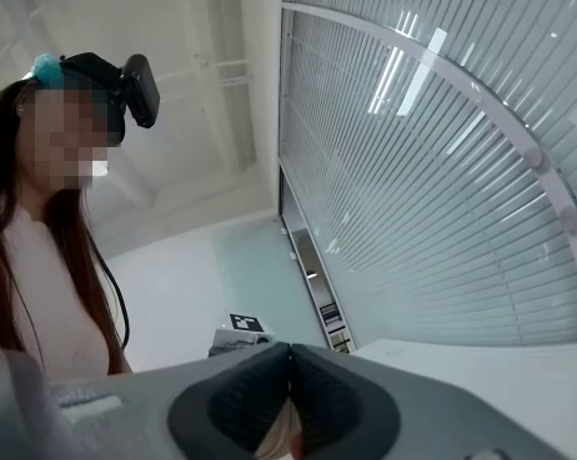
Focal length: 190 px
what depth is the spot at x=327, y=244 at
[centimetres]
Looks like 114 centimeters.
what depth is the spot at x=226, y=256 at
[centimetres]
Looks like 236 centimeters.
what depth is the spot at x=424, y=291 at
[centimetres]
Looks like 46 centimeters.
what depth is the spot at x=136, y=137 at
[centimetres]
Looks like 205 centimeters.
